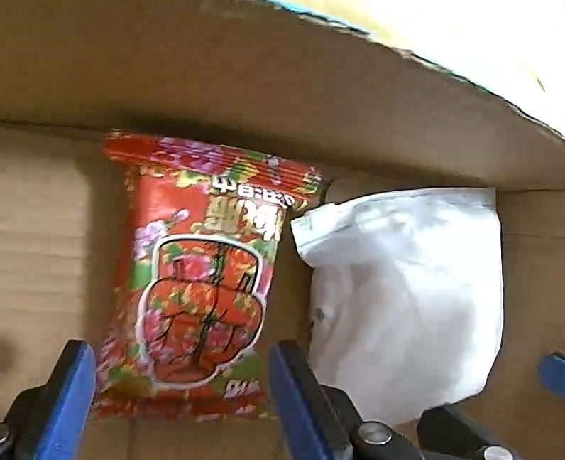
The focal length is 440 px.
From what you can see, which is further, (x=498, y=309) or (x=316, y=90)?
(x=498, y=309)

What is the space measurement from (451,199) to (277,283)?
9.0cm

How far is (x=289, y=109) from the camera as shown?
136 mm

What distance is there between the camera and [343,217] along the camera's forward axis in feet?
0.541

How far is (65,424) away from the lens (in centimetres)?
7.9

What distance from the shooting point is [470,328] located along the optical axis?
16.9 cm

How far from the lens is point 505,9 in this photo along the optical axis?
161.7cm

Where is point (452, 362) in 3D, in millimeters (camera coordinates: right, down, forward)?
(73, 53, 167)

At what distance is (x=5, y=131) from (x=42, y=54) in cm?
6.6

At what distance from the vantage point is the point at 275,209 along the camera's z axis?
0.160 meters

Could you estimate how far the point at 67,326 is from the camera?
15.5 cm

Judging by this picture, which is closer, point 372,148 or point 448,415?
point 448,415

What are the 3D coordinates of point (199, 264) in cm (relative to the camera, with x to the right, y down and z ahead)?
(-2.8, 1.2, 15.0)

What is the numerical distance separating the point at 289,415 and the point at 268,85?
0.087 m

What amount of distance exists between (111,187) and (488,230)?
0.169 metres

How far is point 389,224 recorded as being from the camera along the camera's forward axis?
16.7 cm

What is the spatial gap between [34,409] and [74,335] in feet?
0.282

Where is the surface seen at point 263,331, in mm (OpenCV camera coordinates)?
(-7, 43, 185)

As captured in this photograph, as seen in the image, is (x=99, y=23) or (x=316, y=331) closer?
(x=99, y=23)

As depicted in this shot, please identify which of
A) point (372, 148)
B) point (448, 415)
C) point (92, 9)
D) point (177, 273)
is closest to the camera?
point (92, 9)

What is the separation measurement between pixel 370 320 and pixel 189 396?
72 millimetres

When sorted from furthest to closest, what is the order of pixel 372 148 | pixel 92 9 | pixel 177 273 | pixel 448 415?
pixel 372 148 → pixel 177 273 → pixel 448 415 → pixel 92 9

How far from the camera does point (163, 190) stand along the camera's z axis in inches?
5.65
